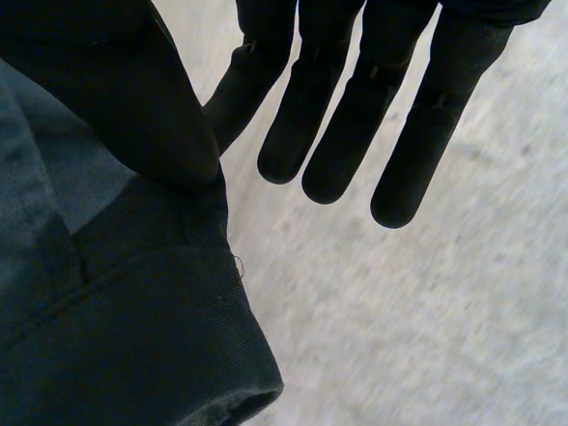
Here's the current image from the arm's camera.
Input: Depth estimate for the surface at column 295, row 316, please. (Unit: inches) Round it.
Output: Approximately 24 inches
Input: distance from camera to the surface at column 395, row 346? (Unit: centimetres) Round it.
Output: Approximately 55 centimetres
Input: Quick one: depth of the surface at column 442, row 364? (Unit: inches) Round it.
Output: Approximately 21 inches
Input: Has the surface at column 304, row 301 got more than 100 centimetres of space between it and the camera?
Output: Nope
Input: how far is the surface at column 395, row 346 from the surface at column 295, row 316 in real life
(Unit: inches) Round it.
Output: Approximately 6 inches
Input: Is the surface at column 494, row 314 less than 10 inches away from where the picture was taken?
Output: Nope
